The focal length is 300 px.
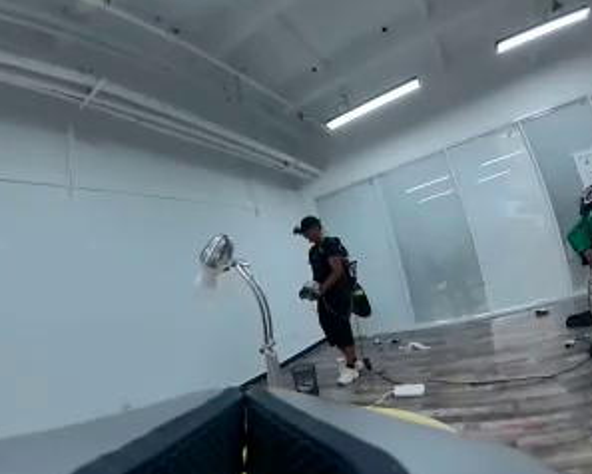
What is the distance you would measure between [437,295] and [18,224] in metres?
5.090

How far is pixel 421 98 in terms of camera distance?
4.541 m

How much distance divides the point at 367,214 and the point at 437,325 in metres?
2.054

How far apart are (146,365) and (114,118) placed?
2557mm

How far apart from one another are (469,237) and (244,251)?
3210 millimetres

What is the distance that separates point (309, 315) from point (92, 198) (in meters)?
3.559

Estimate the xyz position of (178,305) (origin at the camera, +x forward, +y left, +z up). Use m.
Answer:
(2.762, 1.150, -0.687)

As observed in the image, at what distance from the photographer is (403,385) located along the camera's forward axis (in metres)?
2.387

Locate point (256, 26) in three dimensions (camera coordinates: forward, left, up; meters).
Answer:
(2.908, 0.366, 2.320)

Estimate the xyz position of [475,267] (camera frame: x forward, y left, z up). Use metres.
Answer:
(4.124, -2.593, -0.429)

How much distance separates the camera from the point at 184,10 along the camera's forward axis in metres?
2.626

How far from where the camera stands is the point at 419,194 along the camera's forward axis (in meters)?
4.578

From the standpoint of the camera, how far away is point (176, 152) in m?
3.365

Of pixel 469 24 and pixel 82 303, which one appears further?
pixel 469 24

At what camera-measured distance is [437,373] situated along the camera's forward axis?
2555 mm

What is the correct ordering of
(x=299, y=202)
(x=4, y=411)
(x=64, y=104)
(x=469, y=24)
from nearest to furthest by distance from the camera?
(x=4, y=411), (x=64, y=104), (x=469, y=24), (x=299, y=202)

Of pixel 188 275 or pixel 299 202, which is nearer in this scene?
pixel 188 275

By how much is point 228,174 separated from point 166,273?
1.839 meters

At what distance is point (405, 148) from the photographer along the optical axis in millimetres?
4688

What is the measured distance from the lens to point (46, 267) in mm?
1811

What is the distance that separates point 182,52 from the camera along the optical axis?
2.992 meters

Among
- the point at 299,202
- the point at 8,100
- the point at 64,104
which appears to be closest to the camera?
the point at 8,100
